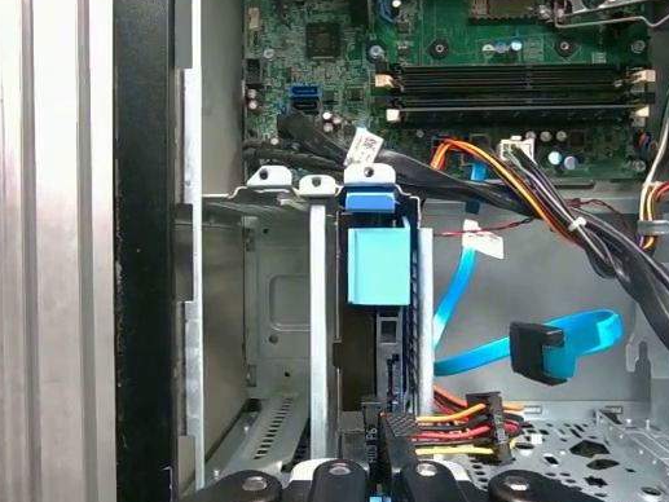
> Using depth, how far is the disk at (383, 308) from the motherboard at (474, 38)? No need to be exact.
8 inches
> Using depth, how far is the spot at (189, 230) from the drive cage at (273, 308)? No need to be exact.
7 inches
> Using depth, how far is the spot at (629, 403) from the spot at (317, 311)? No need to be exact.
10 inches
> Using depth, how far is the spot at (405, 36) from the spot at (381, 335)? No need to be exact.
8 inches
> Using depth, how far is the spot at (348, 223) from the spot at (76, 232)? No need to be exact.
10 inches
